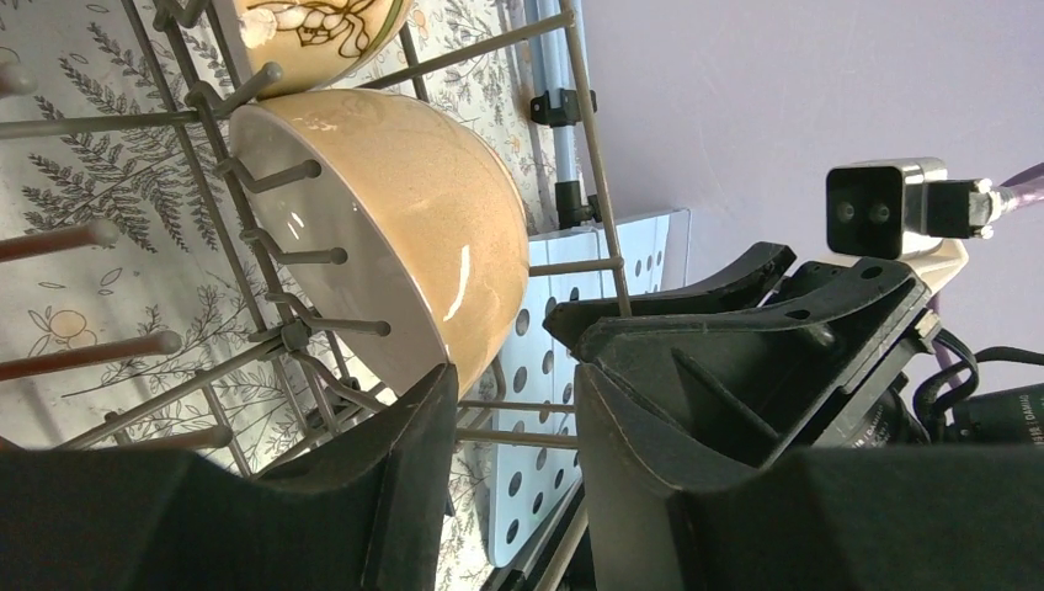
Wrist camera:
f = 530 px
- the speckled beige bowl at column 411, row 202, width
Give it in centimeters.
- Close to 9.3 cm.
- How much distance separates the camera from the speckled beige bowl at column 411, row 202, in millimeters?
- Around 136 mm.
